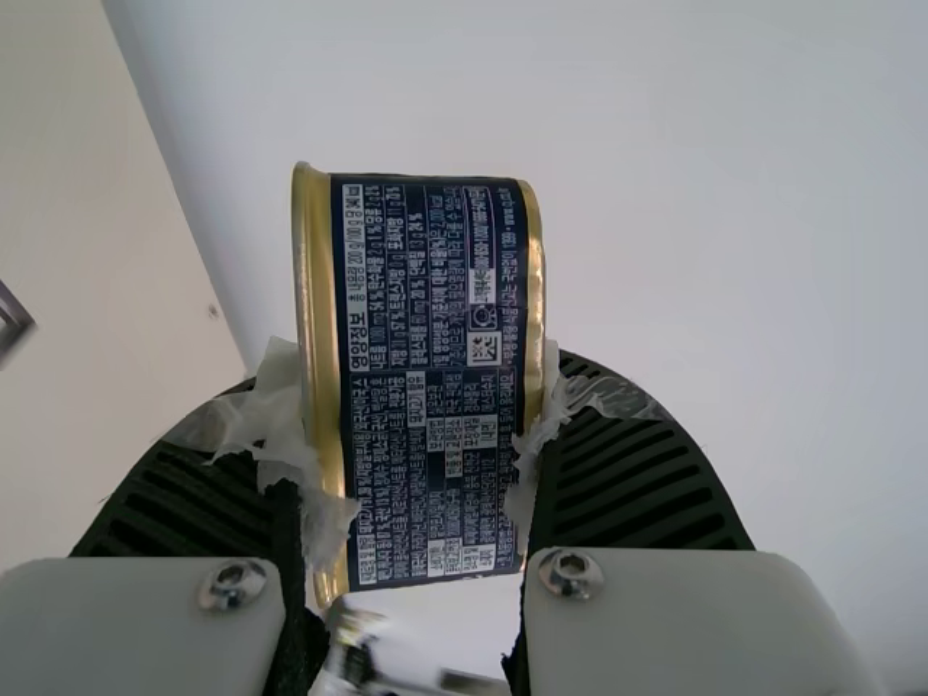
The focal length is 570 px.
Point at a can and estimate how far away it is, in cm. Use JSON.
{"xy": [421, 268], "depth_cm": 10.2}
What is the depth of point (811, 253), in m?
0.597
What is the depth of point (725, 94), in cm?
49.0
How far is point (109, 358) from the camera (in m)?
0.522
